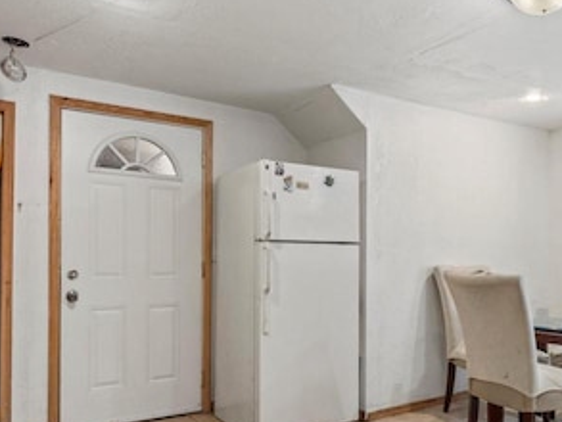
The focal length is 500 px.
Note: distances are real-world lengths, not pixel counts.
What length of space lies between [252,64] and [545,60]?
1696 millimetres

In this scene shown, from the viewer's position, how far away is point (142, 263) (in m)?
3.48

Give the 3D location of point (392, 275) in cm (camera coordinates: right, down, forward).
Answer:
(80, 47, 346)

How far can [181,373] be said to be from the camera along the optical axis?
11.5 ft

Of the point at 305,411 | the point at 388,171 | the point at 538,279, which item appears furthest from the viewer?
the point at 538,279

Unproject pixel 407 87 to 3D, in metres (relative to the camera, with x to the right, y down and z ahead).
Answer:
(0.86, -0.80, 3.40)

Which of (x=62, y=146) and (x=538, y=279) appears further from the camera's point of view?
(x=538, y=279)

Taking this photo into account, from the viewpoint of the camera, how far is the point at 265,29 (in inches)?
105

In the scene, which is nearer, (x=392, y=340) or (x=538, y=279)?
(x=392, y=340)

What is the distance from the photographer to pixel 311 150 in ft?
13.5

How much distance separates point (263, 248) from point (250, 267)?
181 mm

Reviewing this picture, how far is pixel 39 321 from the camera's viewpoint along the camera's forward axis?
10.3ft

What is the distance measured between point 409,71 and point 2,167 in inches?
97.3

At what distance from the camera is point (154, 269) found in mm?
3513

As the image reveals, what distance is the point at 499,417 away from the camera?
2.77 m

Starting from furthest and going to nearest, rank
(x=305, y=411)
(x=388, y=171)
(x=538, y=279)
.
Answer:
(x=538, y=279), (x=388, y=171), (x=305, y=411)

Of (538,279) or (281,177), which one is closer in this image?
(281,177)

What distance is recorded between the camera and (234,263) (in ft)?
10.8

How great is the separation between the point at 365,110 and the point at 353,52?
640mm

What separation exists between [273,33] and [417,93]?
127 centimetres

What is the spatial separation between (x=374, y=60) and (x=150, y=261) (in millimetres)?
1943

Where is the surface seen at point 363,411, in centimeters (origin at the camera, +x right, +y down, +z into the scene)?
(57, 138, 324)

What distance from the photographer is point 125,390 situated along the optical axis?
3323 millimetres
